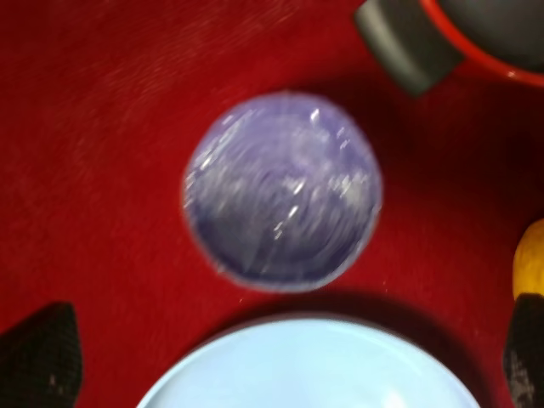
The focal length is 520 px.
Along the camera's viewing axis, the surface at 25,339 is 91 millimeters out.
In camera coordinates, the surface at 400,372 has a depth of 306 millimeters.
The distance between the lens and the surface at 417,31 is 207 millimeters.
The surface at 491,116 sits 283 millimeters from the camera.
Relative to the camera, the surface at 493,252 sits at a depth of 298 millimeters.
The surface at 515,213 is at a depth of 294 millimeters.
